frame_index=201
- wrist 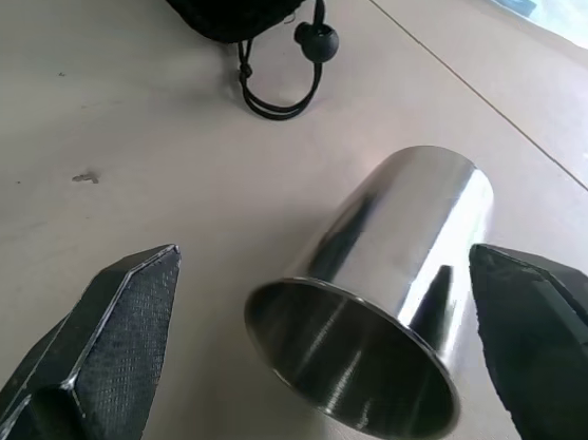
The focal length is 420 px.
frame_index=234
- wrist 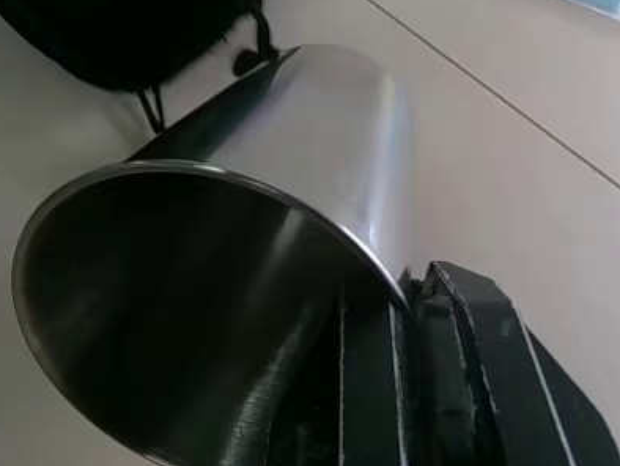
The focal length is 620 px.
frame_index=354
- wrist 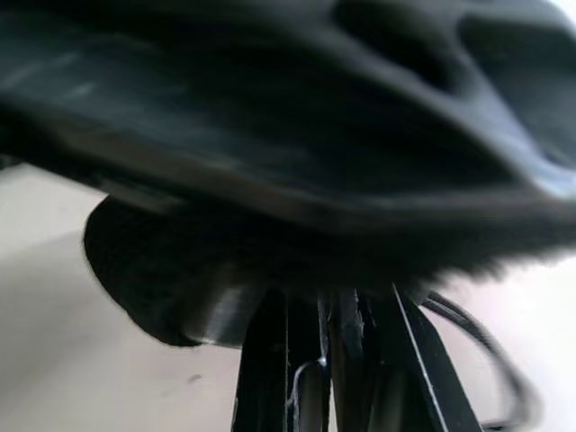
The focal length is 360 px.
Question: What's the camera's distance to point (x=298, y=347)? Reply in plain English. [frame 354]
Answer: From where the picture was taken, point (x=298, y=347) is about 6.1 cm away.

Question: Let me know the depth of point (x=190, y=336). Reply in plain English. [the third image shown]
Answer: Point (x=190, y=336) sits 8.9 cm from the camera.

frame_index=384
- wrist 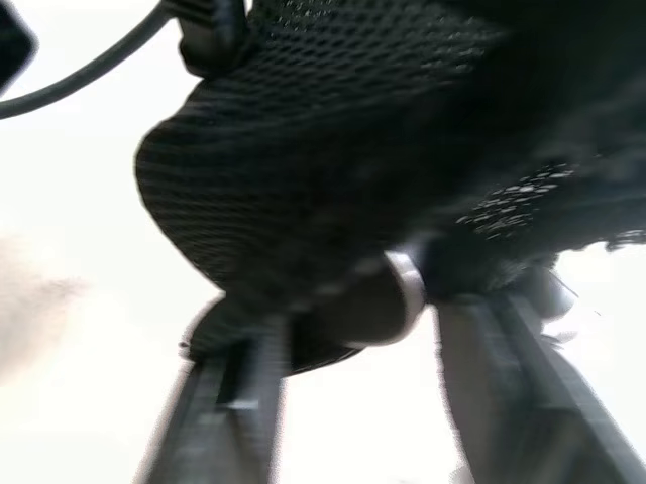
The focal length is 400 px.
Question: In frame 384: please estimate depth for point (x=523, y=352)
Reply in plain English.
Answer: The camera depth at point (x=523, y=352) is 6.5 cm.

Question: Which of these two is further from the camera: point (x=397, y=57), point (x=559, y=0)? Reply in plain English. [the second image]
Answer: Of the pair point (x=397, y=57) and point (x=559, y=0), the one farther out is point (x=559, y=0).

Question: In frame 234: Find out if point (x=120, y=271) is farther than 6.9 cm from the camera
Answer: Yep.

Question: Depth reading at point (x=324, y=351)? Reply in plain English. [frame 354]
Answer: The camera sees point (x=324, y=351) at a depth of 6.3 cm.

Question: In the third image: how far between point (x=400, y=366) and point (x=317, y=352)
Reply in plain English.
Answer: The straight-line distance between point (x=400, y=366) and point (x=317, y=352) is 1.4 cm.

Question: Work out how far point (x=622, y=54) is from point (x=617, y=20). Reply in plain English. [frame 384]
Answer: Point (x=622, y=54) and point (x=617, y=20) sit about 0.4 cm from each other.

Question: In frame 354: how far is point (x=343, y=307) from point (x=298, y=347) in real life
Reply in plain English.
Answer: The Euclidean distance from point (x=298, y=347) to point (x=343, y=307) measures 1.3 cm.

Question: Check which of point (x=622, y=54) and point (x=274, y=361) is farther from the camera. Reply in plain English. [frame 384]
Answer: Between point (x=274, y=361) and point (x=622, y=54), the one that lies farther from the camera is point (x=274, y=361).

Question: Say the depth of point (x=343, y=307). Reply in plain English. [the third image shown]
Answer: The range from the camera to point (x=343, y=307) is 7.0 cm.

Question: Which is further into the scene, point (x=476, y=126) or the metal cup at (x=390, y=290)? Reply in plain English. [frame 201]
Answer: Comparing point (x=476, y=126) with the metal cup at (x=390, y=290), the object at greater depth is point (x=476, y=126).

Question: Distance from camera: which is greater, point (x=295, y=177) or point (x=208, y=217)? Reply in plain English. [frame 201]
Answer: Measured from the camera, the farther of point (x=295, y=177) and point (x=208, y=217) is point (x=295, y=177).

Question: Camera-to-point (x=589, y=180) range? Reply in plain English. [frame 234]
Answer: Point (x=589, y=180) appears at a camera distance of 23.2 cm.

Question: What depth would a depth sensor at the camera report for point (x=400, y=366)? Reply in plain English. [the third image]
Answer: Point (x=400, y=366) appears at a camera distance of 5.9 cm.

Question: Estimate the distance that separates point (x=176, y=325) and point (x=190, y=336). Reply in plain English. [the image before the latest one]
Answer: A straight line from point (x=176, y=325) to point (x=190, y=336) would be 0.7 cm long.

